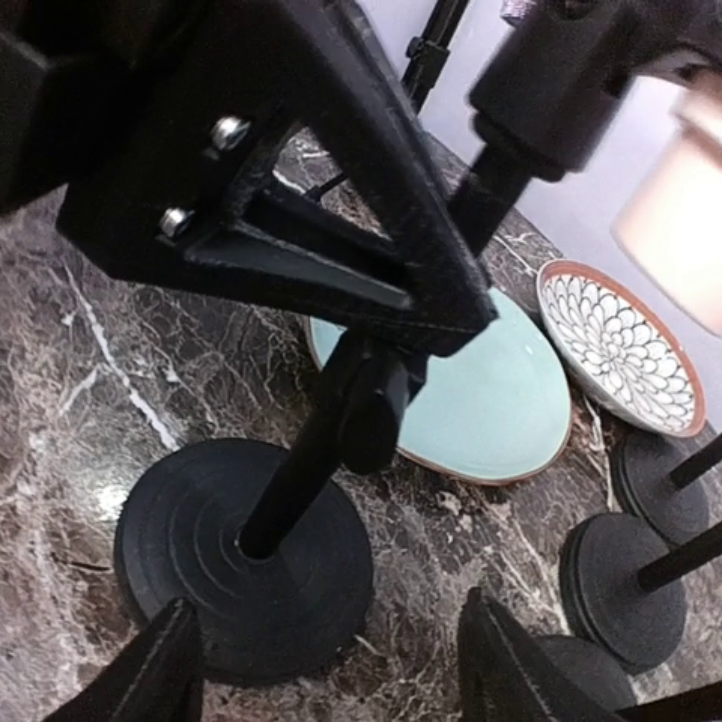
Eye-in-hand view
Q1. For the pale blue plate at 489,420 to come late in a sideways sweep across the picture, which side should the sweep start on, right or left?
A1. left

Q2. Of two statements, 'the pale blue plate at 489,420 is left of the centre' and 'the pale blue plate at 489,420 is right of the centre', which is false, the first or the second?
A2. the first

